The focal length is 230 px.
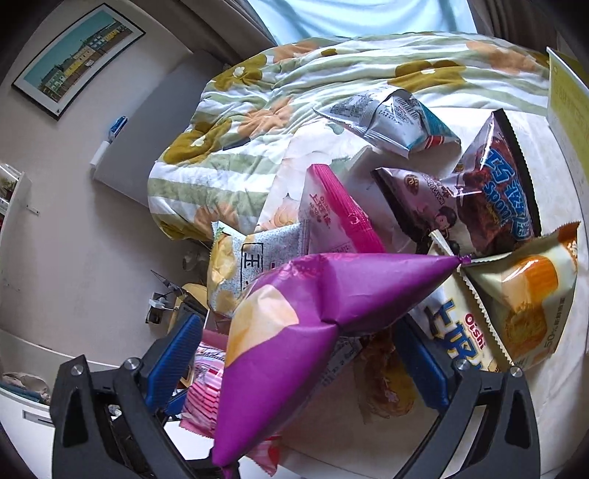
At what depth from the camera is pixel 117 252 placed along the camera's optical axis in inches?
34.89

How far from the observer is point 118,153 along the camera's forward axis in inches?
29.11

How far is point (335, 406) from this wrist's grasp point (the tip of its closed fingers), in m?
0.11

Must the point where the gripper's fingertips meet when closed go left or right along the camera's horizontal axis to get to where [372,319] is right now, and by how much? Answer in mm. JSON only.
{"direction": "right", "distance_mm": 25}

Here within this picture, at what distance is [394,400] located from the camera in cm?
11.1

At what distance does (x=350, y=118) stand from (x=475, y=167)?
0.430 ft

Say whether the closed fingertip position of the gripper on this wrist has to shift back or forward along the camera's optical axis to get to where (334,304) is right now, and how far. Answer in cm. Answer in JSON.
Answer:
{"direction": "back", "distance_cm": 5.8}

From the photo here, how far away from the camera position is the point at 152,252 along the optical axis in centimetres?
104.8

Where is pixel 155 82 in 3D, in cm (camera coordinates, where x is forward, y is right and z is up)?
(84.0, -81.2, 97.6)

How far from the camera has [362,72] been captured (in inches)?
23.19

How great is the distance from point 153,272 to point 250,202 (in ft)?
2.65

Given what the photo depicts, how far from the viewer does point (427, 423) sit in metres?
0.12

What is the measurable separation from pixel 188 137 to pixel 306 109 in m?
0.54

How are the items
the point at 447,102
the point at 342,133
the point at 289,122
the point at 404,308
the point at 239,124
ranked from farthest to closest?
the point at 239,124 > the point at 289,122 > the point at 447,102 > the point at 342,133 > the point at 404,308

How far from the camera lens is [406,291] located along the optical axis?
0.228ft

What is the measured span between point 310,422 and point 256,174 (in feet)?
2.19

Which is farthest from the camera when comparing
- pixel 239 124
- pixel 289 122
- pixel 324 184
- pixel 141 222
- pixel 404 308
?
pixel 141 222

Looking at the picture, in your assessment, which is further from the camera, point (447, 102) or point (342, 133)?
point (447, 102)

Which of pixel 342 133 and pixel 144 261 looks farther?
pixel 144 261

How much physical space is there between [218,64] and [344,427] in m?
1.76

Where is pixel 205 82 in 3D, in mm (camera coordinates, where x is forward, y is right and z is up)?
(1000, -544, 1014)

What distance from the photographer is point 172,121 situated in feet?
2.94

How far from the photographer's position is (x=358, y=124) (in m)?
0.18

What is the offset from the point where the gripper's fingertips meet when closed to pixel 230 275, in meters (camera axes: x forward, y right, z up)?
(0.055, -0.055, 0.017)

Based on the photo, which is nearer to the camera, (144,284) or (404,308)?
(404,308)

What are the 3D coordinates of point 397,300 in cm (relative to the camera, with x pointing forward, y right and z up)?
(7.0, 3.4, -1.6)

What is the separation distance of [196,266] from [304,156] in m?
1.01
